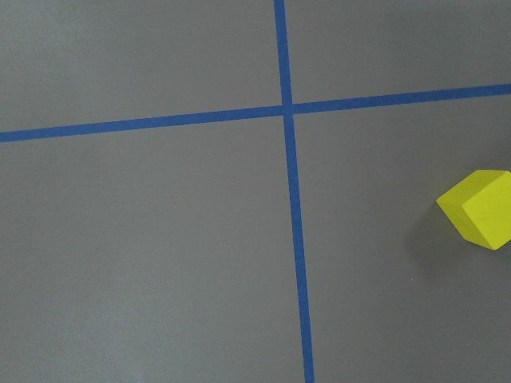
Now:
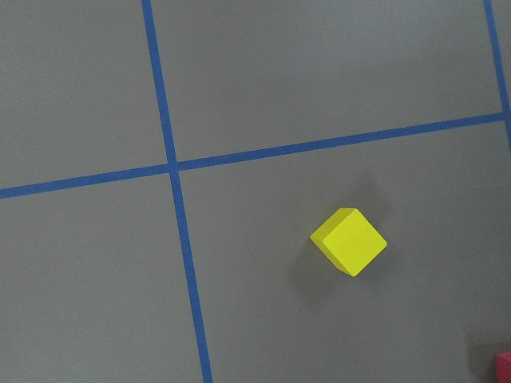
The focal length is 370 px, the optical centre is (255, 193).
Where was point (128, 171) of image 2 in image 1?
[239, 111]
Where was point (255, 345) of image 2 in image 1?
[361, 312]
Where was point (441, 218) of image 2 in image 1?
out of view
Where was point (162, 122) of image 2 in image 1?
[279, 57]
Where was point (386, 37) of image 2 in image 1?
out of view
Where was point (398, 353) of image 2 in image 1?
out of view
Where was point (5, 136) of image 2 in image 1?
[115, 66]
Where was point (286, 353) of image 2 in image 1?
[394, 325]
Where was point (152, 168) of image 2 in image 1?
[265, 110]
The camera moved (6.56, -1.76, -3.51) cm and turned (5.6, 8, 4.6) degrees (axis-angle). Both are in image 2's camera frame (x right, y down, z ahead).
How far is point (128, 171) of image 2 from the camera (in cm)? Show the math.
In image 1: (239, 111)
Lens distortion: small
With the camera's turn undone = (239, 111) rotated by (-5.6, -8, -4.6) degrees = (182, 151)
Disparity in x = 182 - 128 = 54 px
Pixels from centre = 182 - 255 = -73 px
Depth = (focal length × move right - pixels from centre × move ahead) / disparity = (370 × 6.56 - (-73) × (-3.51)) / 54 = (2427.2 - 256.23) / 54 = 2170.97 / 54 = 40.2 cm
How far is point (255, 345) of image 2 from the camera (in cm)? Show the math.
In image 1: (361, 312)
Lens distortion: small
With the camera's turn undone = (361, 312) rotated by (-5.6, -8, -4.6) degrees = (320, 342)
Disparity in x = 320 - 255 = 65 px
Pixels from centre = 320 - 255 = 65 px
Depth = (focal length × move right - pixels from centre × move ahead) / disparity = (370 × 6.56 - 65 × (-3.51)) / 65 = (2427.2 - (-228.15)) / 65 = 2655.35 / 65 = 40.9 cm
